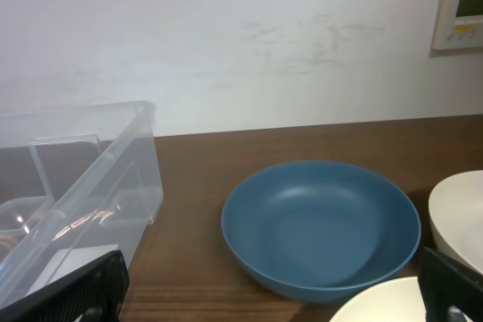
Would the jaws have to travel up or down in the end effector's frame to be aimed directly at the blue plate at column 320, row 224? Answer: Down.
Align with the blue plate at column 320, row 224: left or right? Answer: Right.
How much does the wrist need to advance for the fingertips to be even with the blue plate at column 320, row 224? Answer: 212 millimeters.
